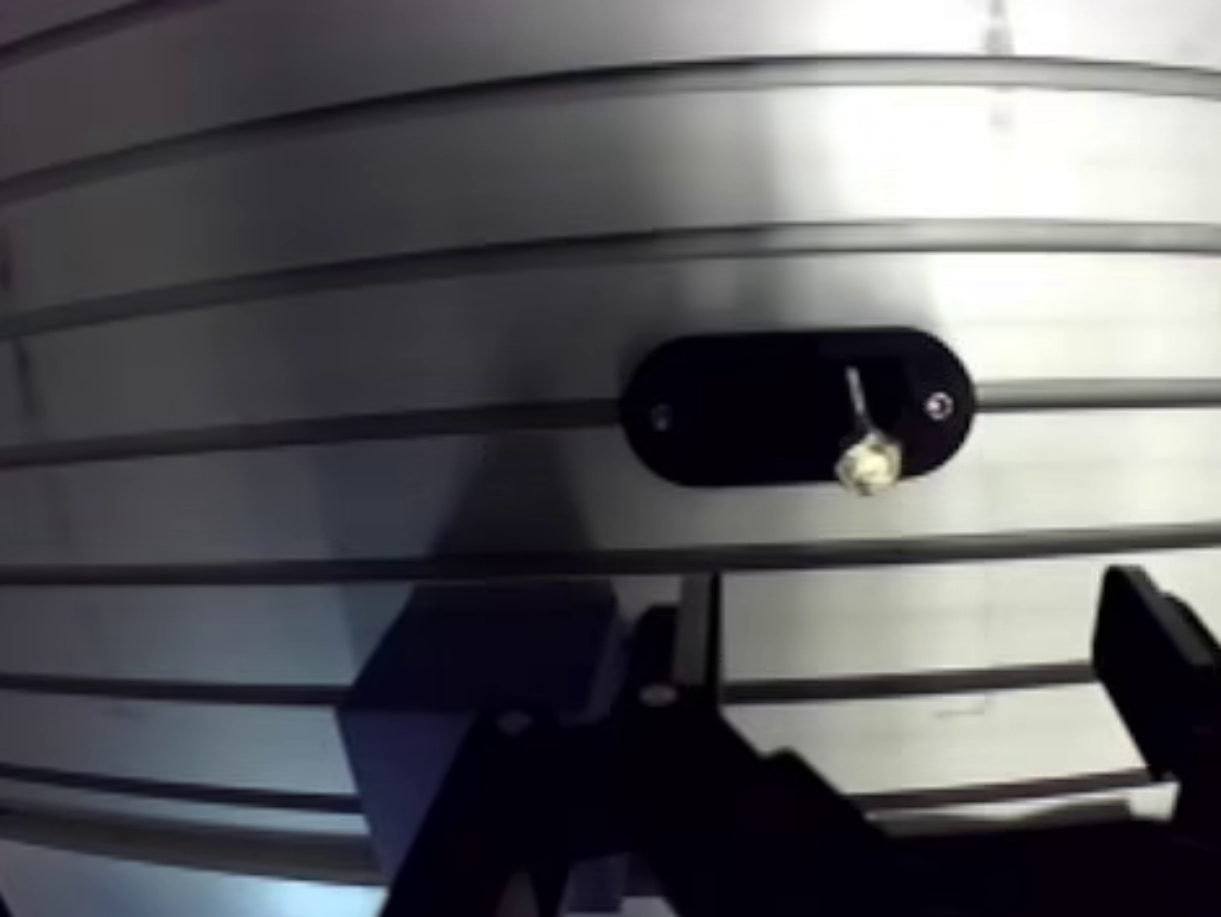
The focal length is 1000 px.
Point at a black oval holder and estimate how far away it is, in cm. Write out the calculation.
Position in the image: (736, 411)
Edge pixels: (622, 414), (975, 400)
Size in the image = sqrt((975 - 622)**2 + (414 - 400)**2) = 353 px
Actual size ~ 10.5 cm
Depth = focal length * actual size / size in the image = 1000 * 10.5 / 353 = 29.7 cm
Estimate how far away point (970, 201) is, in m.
0.280
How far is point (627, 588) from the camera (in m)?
0.326
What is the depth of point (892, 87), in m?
0.269
